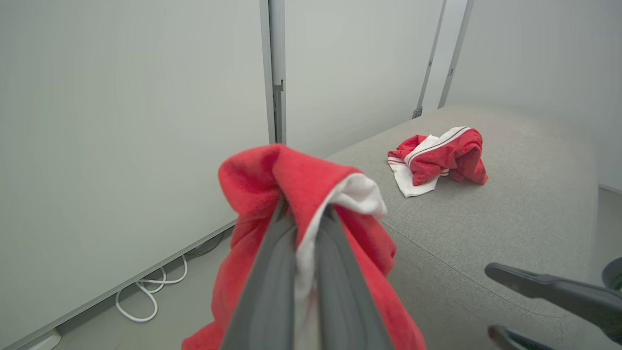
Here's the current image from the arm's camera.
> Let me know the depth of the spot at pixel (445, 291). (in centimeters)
35.3 centimeters
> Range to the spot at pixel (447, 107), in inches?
40.4 inches
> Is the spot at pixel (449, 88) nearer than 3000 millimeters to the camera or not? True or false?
True
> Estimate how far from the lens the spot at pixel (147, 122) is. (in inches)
19.9 inches
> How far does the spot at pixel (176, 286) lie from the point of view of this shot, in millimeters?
674 millimeters
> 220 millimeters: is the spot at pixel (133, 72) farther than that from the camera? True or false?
True
